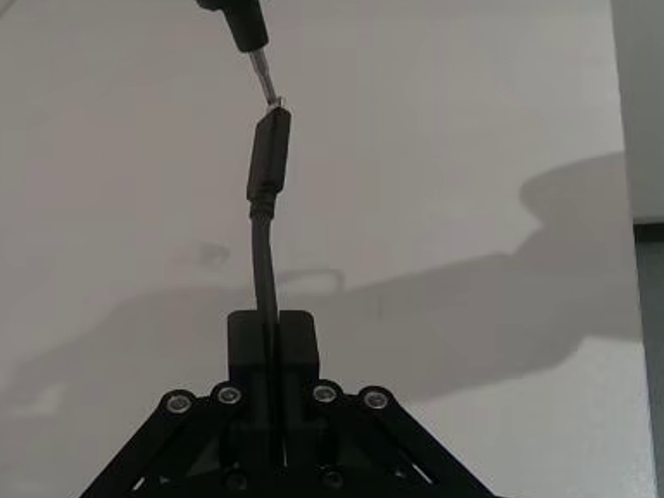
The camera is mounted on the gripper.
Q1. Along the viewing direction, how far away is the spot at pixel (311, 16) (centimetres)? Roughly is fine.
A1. About 49 centimetres

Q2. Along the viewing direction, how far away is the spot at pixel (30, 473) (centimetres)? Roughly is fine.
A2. About 26 centimetres

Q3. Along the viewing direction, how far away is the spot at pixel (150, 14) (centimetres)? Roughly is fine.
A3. About 54 centimetres

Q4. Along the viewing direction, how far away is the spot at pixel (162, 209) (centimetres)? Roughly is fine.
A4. About 36 centimetres

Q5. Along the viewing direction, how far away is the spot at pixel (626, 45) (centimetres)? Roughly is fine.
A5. About 98 centimetres

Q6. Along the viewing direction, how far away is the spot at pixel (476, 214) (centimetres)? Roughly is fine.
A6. About 33 centimetres

